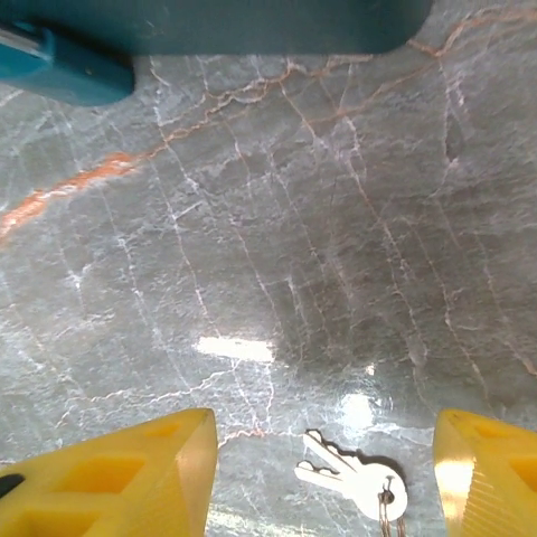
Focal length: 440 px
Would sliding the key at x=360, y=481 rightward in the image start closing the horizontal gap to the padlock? no
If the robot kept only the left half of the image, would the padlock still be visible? yes
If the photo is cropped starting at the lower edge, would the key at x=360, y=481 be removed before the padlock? yes
